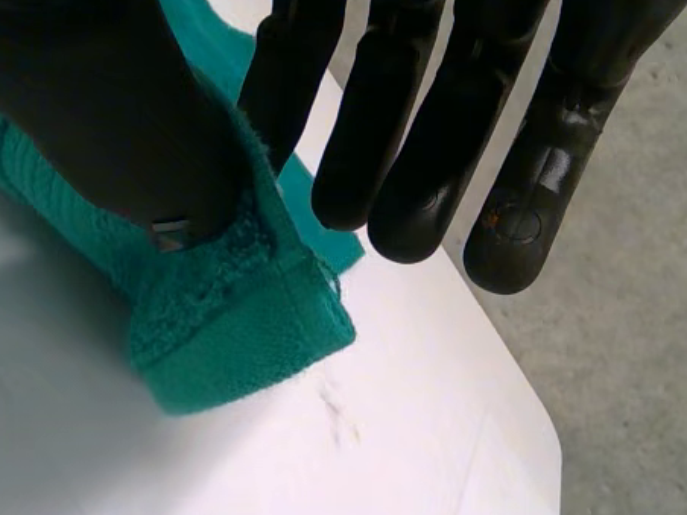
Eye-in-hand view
the surface at (11, 509) to the surface at (485, 482) straight line:
0.349 meters
3D distance between the surface at (541, 41) and the surface at (633, 274):
0.253 meters
the surface at (116, 409) to the surface at (625, 249) dist:
0.555 meters
